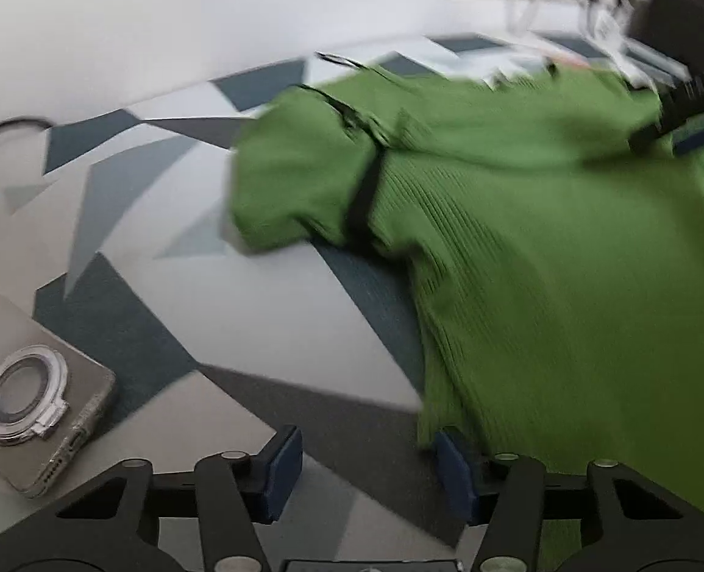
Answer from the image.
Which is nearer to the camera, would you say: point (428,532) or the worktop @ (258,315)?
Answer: point (428,532)
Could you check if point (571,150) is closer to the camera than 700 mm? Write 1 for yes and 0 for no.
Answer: 1
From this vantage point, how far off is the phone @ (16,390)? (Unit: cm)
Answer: 17.8 cm
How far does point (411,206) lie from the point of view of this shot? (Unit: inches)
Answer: 8.8 in
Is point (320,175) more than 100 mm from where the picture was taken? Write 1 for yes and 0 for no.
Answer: 1
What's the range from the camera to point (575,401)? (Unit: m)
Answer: 0.164 m
